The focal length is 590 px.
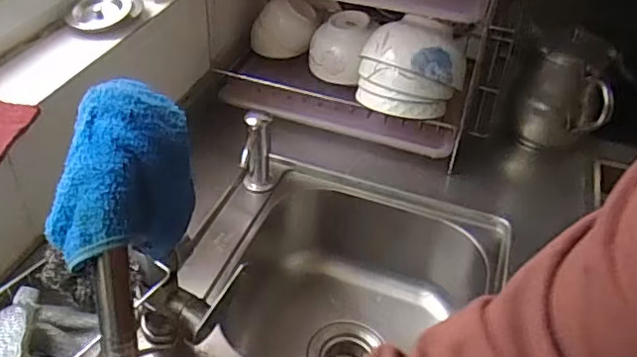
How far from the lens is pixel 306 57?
976 mm

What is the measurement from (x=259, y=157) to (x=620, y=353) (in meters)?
0.550

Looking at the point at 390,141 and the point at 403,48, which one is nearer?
the point at 403,48

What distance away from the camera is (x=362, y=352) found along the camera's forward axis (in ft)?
2.884

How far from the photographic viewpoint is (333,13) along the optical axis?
3.090 ft

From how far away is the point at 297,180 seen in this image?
2.809 ft

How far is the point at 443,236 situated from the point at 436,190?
0.076m

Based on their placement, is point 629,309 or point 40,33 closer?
point 629,309

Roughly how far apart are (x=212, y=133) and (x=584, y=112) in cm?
53.3

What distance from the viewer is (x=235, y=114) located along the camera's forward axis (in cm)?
89.2

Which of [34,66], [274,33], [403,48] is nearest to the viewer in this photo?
[34,66]

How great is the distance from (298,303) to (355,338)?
0.092 metres

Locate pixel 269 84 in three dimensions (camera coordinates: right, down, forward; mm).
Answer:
(-74, -142, 872)

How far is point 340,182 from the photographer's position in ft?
2.806

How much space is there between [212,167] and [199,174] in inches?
0.87

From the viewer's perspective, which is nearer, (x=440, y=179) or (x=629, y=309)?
(x=629, y=309)

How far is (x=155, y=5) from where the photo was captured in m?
0.768

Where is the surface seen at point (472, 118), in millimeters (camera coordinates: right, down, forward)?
(203, -83, 811)

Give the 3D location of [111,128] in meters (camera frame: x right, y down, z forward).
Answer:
(-0.130, -0.032, 0.355)

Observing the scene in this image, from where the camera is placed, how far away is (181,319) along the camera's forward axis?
1.978 ft

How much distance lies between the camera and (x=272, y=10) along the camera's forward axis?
0.919 meters

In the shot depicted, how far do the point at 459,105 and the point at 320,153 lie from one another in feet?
0.696

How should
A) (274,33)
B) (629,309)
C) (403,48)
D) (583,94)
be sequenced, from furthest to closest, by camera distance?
(274,33), (583,94), (403,48), (629,309)
